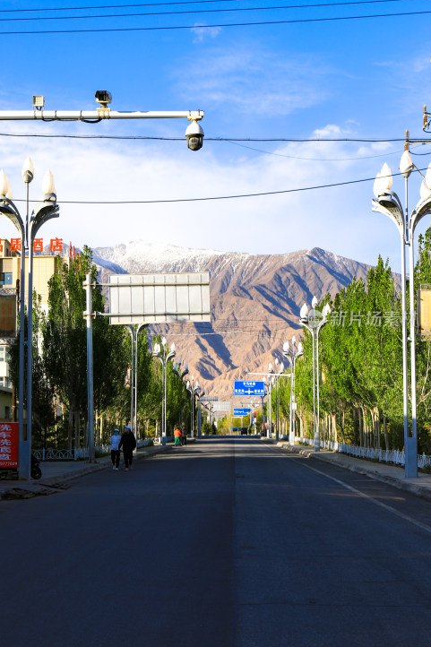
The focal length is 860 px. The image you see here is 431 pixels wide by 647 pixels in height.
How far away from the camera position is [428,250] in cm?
3332

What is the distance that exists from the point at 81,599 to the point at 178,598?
0.86m

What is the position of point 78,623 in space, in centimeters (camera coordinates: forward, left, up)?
(667, 107, -233)

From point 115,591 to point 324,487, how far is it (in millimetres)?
15166

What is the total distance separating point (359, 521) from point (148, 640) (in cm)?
849

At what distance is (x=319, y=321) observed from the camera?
189 ft

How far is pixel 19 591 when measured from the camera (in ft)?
26.2

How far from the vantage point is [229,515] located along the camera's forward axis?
49.5ft

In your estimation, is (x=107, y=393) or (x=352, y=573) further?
(x=107, y=393)

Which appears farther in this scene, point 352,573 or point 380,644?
point 352,573

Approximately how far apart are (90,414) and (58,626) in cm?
3308

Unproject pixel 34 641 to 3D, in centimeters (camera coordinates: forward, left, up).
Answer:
(610, 129, -226)

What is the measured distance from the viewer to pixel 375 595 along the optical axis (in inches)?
306

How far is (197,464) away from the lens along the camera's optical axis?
122 feet

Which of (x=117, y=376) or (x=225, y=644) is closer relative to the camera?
(x=225, y=644)

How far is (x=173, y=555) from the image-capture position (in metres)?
10.3

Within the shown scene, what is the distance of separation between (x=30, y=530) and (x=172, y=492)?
26.6 ft

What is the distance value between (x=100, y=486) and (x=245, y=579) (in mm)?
16040

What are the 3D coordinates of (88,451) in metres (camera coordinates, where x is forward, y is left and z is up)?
(40.94, 6.08, -6.10)

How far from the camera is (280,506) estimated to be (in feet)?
55.1

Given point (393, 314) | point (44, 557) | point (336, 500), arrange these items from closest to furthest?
point (44, 557)
point (336, 500)
point (393, 314)

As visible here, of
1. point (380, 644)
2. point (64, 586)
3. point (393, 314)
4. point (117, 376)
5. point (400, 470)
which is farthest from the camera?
point (117, 376)

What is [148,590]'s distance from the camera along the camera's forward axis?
8.04 m
